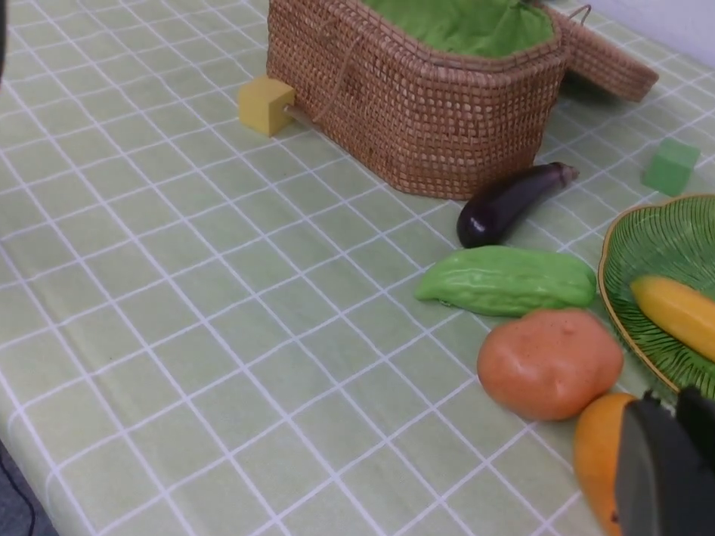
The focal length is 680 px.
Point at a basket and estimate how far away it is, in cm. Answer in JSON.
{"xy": [435, 116], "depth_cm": 52.1}
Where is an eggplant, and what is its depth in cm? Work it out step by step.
Position in the image: (506, 199)
Edges: (496, 180), (526, 215)
Span in the image = sqrt((526 - 496)^2 + (215 - 180)^2) = 46 px
True span: about 3.7 cm
Depth = focal length * true span / span in the image = 680 * 3.7 / 46 = 54.7 cm
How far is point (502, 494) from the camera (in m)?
0.400
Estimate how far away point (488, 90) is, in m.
0.507
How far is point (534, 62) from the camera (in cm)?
53.0
